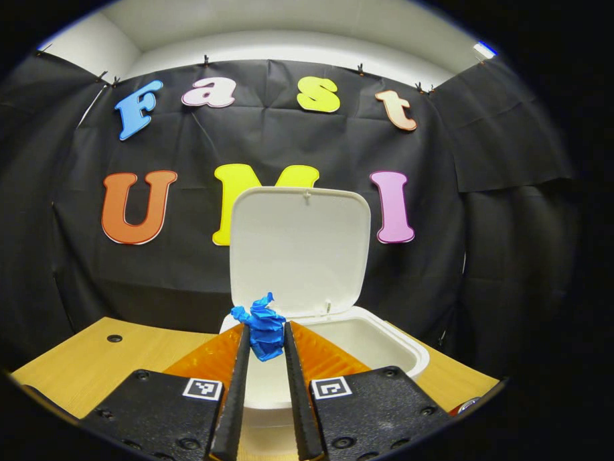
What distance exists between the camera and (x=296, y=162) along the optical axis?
684 mm

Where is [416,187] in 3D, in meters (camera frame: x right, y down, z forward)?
(0.430, -0.187, 0.742)

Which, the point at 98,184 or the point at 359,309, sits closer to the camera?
the point at 359,309

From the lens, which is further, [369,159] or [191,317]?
[369,159]

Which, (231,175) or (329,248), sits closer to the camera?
(329,248)

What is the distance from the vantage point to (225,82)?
62.9 cm

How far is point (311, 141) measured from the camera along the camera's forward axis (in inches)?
27.74

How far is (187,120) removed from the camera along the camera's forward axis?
588 mm

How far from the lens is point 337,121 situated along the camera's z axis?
0.738 m

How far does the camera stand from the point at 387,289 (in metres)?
0.712

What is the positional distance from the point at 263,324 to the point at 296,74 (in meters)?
1.030

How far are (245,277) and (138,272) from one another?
20.95 inches

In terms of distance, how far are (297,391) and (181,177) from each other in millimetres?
702

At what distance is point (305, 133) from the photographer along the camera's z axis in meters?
0.701

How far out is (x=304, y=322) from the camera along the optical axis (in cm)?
25.3

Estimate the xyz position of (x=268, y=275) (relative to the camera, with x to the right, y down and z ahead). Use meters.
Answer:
(-0.045, 0.062, 0.250)

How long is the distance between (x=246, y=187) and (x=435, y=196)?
709mm
